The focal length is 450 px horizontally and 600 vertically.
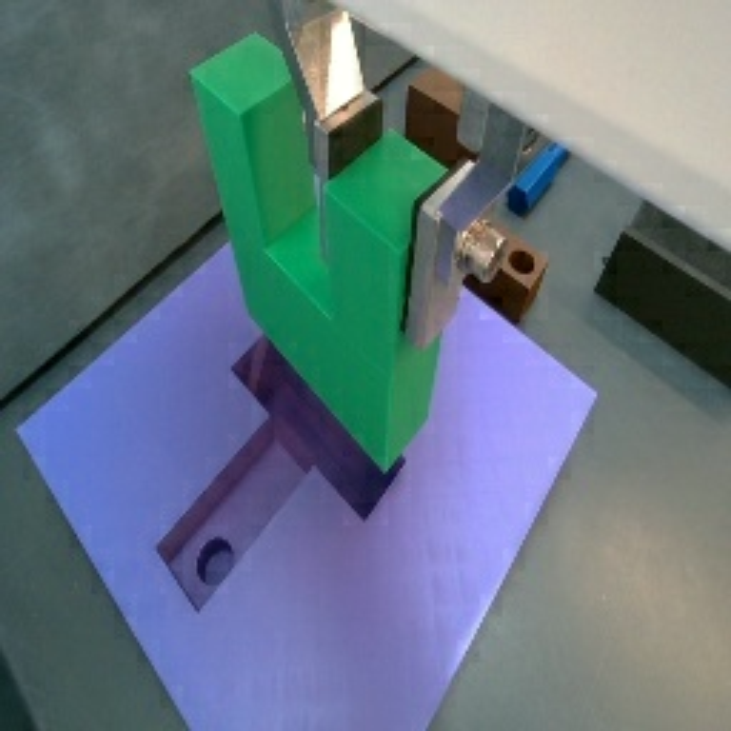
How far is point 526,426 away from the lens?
24.3cm

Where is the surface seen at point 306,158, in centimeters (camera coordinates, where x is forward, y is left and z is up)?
(18.2, 2.0, 6.4)

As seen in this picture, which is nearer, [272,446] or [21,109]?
[272,446]

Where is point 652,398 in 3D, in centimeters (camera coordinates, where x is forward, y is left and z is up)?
(31.6, -21.1, -1.6)

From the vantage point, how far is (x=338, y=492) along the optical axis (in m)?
0.228

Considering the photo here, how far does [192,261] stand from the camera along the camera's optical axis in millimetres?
372

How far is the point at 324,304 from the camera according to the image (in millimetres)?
172

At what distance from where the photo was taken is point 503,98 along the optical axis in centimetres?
7.0

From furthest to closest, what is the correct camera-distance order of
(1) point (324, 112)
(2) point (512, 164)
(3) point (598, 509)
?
(3) point (598, 509) > (1) point (324, 112) > (2) point (512, 164)

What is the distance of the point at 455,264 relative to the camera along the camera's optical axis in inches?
4.69

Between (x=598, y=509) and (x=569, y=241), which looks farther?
(x=569, y=241)

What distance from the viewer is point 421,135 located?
326 mm

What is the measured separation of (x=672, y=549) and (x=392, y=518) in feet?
0.596

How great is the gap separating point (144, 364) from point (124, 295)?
11.5 cm

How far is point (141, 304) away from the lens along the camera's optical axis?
35.1 cm

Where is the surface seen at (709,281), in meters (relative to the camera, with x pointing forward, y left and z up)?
(0.300, -0.239, 0.045)

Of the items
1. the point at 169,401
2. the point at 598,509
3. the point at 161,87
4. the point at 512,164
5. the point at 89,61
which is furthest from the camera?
the point at 161,87

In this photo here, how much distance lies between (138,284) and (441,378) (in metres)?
0.253

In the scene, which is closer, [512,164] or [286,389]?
[512,164]

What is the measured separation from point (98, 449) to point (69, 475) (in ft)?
0.052

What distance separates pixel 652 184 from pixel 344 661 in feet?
0.591

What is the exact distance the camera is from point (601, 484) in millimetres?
287

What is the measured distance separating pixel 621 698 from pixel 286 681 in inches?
7.00
